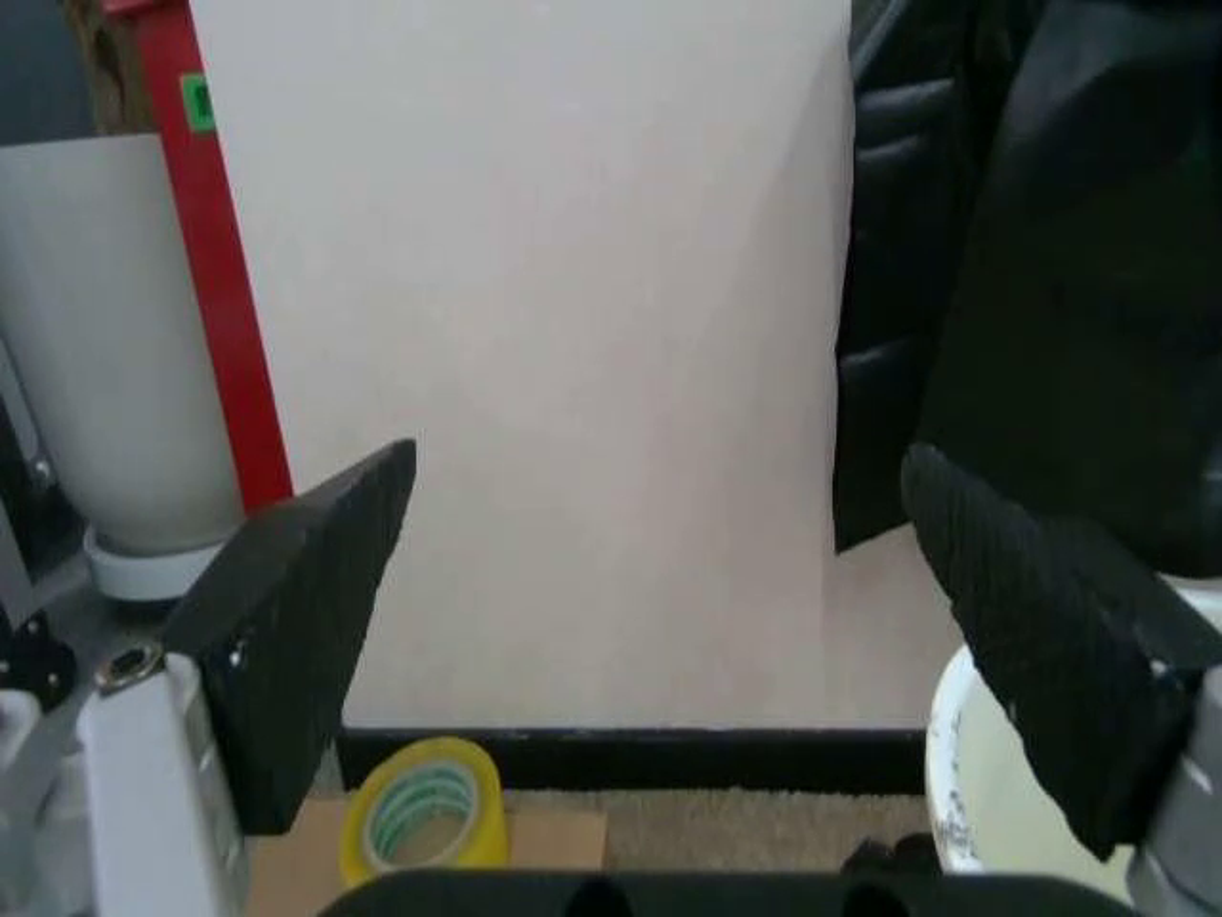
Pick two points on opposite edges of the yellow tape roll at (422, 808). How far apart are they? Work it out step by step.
Physical size: about 12.5 cm
Edges: (346, 820), (501, 797)
Size in the image = sqrt((501 - 346)^2 + (820 - 797)^2) = 157 px
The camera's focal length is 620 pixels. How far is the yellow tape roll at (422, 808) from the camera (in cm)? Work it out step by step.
Distance from the camera = focal length * physical size / size in the image = 620 * 12.5 / 157 = 49.4 cm
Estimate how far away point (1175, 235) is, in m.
0.379
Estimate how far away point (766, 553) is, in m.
0.504
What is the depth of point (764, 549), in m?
0.503
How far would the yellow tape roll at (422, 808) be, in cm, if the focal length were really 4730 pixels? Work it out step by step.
Distance from the camera = focal length * physical size / size in the image = 4730 * 12.5 / 157 = 376.6 cm
